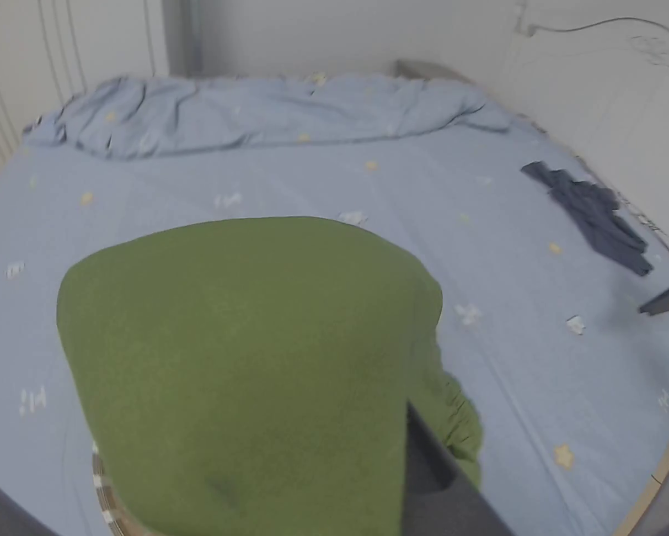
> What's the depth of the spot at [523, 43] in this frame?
Approx. 0.924 m
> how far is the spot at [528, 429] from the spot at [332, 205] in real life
Approx. 0.463 m
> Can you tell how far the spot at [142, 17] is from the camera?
Approx. 0.629 m
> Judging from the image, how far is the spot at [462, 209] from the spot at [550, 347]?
Approx. 0.321 m
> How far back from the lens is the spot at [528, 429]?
Approx. 0.292 m
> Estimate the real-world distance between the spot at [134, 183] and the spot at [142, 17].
Approx. 0.715 m
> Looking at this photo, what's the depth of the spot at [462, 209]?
Approx. 0.555 m
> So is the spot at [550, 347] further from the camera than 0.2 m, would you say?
Yes
